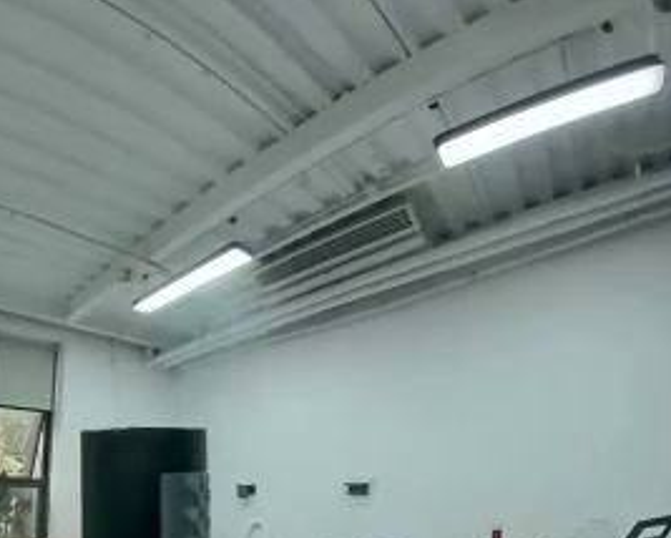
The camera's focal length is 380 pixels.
Q1. distance camera the spot at (282, 468)
(A) 1.71 m
(B) 3.17 m
A1. (B) 3.17 m

Q2. how far away is the spot at (297, 280) from the camera in this shot
(A) 1.66 m
(B) 3.14 m
A2. (B) 3.14 m

Q3. Which is closer to the camera if you compare the spot at (134, 350) and the spot at (28, 333)?
(A) the spot at (28, 333)
(B) the spot at (134, 350)
A3. (A) the spot at (28, 333)

Q4. Range to the spot at (423, 89)?
(A) 1.88 m
(B) 3.90 m
A4. (A) 1.88 m

Q5. Out of the spot at (217, 390) and the spot at (59, 488), which is closer in?
(A) the spot at (217, 390)
(B) the spot at (59, 488)
A5. (B) the spot at (59, 488)

